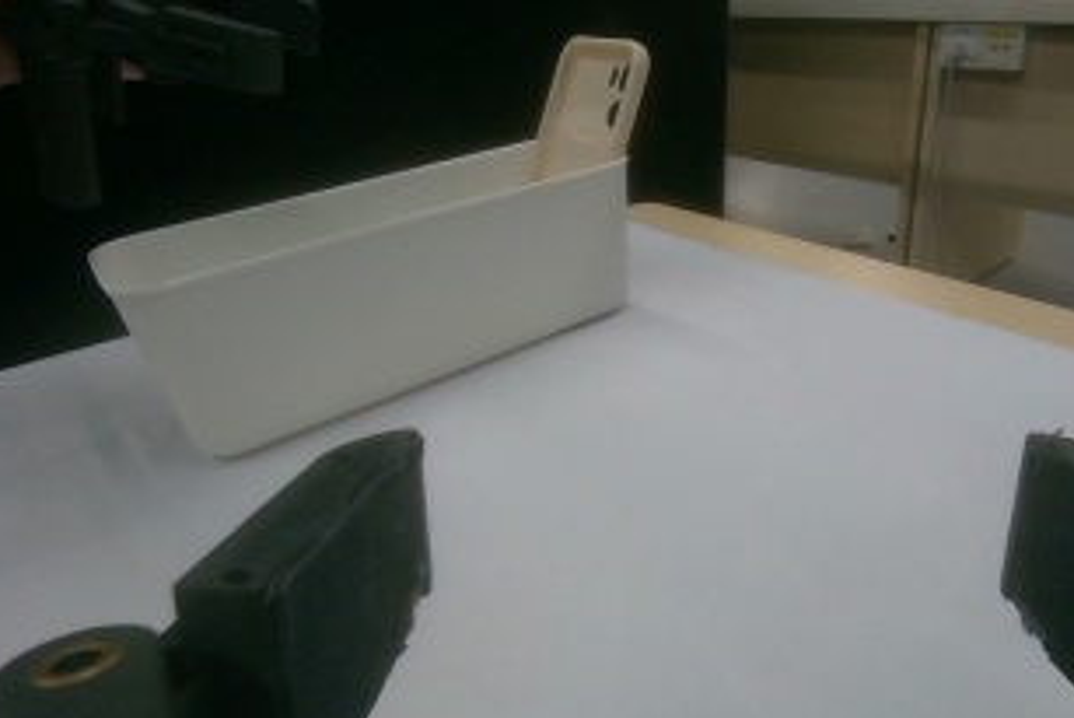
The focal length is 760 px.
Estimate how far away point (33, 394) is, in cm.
45.1
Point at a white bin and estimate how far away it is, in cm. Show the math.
Position in the image: (320, 299)
Edges: (145, 353), (625, 240)
Size in the image = √((625 - 145)² + (353 - 240)²) = 493 px
Actual size ≈ 25.7 cm
Depth = focal length · actual size / size in the image = 760 · 25.7 / 493 = 39.6 cm
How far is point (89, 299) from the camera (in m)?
0.83
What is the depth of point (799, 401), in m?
0.38
